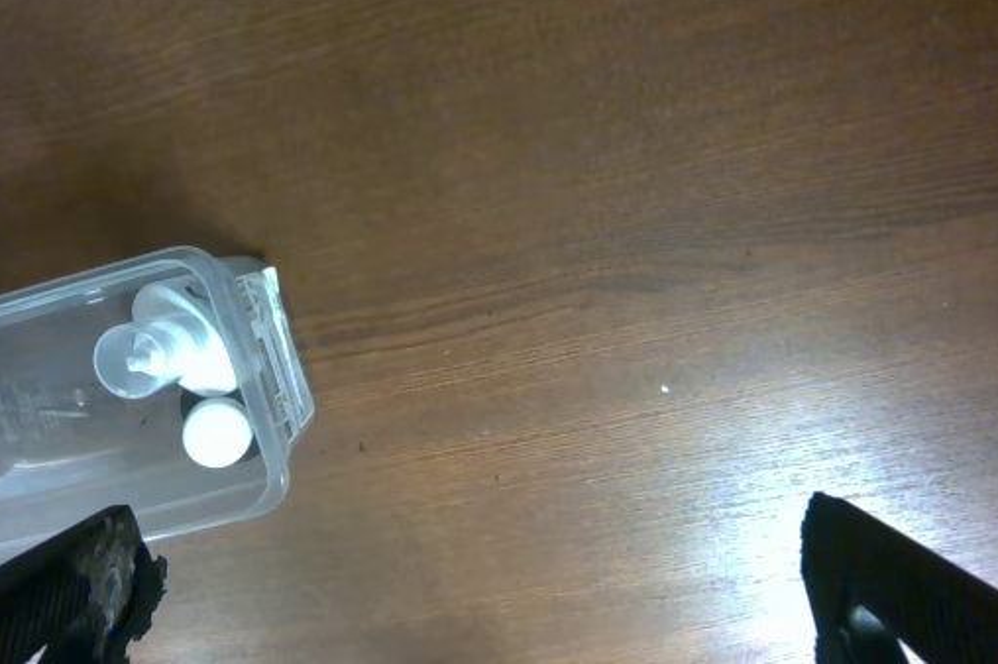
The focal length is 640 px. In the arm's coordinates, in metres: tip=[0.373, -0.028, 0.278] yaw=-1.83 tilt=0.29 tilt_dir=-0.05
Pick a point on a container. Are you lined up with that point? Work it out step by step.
Container: pixel (42, 448)
Going straight down, the gripper lands at: (480, 297)
Offset right in the image ~ -0.288 m
Offset up in the image ~ -0.104 m
Image right, in the arm's axes = (cos(yaw), sin(yaw)) = (cos(-1.83), sin(-1.83)) = (-0.256, -0.967)
Image up, in the arm's axes = (-sin(yaw), cos(yaw)) = (0.967, -0.256)
Move = offset right * image right + offset up * image up = -0.288 * (-0.256, -0.967) + (-0.104) * (0.967, -0.256) = (-0.027, 0.305) m
New position = tip + move = (0.373, -0.028) + (-0.027, 0.305) = (0.346, 0.277) m
Distance to move = sqrt((-0.027)**2 + 0.305**2) = 0.306 m
Lined up (within 0.02 m)? 0.306 >= 0.02, so no
